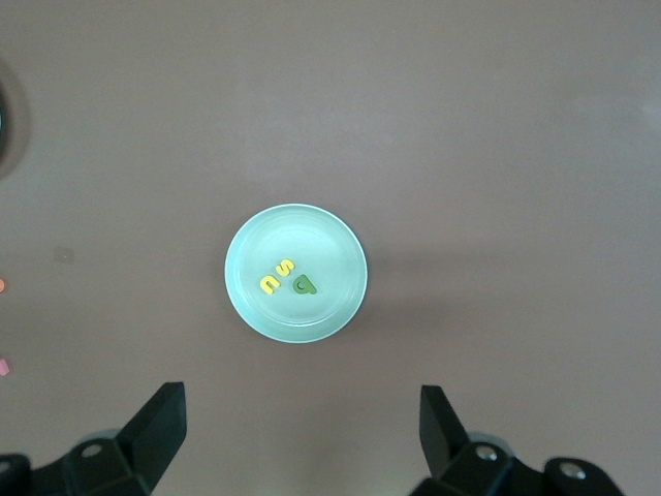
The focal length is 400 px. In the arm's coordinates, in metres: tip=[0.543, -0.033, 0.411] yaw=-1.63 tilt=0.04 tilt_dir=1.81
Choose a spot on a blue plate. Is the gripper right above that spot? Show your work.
Blue plate: at (294, 262)
Going straight down, the gripper lands at: (332, 255)
Gap right in the picture ≈ -0.054 m
Gap up in the picture ≈ -0.011 m
Picture right, in the arm's axes = (cos(yaw), sin(yaw)) = (cos(-1.63), sin(-1.63)) = (-0.059, -0.998)
Picture up, in the arm's axes = (-sin(yaw), cos(yaw)) = (0.998, -0.059)
Move = gap right × picture right + gap up × picture up = -0.054 × (-0.059, -0.998) + (-0.011) × (0.998, -0.059) = (-0.008, 0.055) m
Goal = tip + move = (0.543, -0.033) + (-0.008, 0.055) = (0.535, 0.022) m
Distance to move = √((-0.008)² + 0.055²) = 0.056 m
Lined up (within 0.02 m)? 0.056 ≥ 0.02, so no
